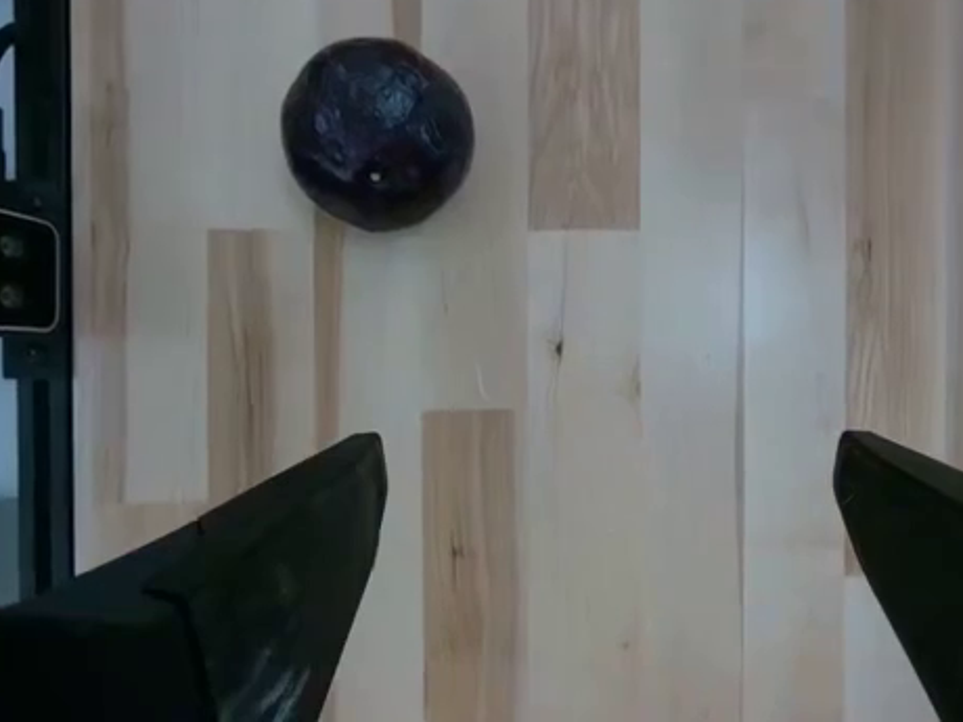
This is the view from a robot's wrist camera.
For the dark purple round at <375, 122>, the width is 6 cm.
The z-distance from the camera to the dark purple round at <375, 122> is 22 cm.
